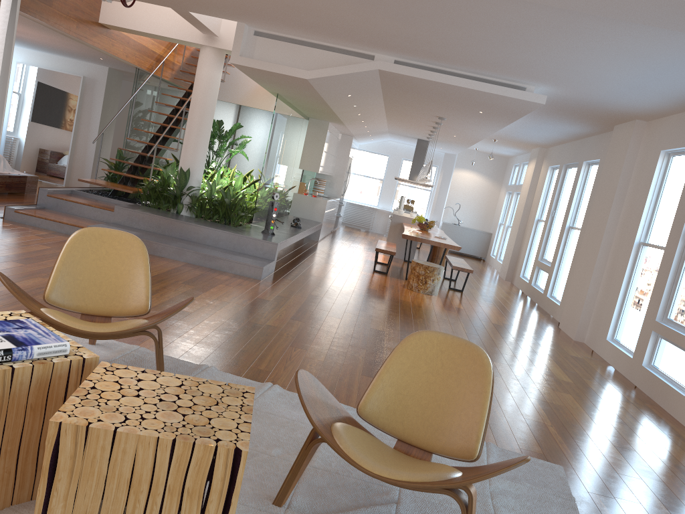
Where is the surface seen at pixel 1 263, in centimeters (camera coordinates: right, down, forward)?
(-287, 5, 499)

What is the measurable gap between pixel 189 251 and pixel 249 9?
2.66m

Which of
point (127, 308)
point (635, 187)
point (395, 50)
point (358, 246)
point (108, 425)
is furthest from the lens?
point (358, 246)

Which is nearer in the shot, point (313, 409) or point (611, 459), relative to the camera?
point (313, 409)

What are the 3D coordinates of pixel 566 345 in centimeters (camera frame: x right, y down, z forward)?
(259, 102, 684)

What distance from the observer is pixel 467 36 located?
5.03m

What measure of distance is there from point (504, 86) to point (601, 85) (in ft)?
3.49

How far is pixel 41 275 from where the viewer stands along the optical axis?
490 cm

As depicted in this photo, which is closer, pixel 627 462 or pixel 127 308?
pixel 127 308

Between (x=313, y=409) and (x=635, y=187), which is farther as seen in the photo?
(x=635, y=187)

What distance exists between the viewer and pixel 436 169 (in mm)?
16280

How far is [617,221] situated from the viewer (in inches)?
277

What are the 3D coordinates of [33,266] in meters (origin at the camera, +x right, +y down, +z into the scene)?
(-2.66, 0.08, 5.12)

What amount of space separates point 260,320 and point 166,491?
3.33m

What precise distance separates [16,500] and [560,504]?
2.39 meters

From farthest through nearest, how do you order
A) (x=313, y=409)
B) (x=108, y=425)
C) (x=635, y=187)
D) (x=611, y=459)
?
(x=635, y=187), (x=611, y=459), (x=313, y=409), (x=108, y=425)

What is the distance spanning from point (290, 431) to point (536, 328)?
5.17m

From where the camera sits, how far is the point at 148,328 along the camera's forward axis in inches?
121

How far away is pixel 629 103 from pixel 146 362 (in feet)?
17.7

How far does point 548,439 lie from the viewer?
148 inches

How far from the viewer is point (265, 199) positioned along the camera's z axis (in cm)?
915

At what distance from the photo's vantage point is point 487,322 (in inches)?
281

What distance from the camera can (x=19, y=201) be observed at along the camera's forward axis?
8.33m
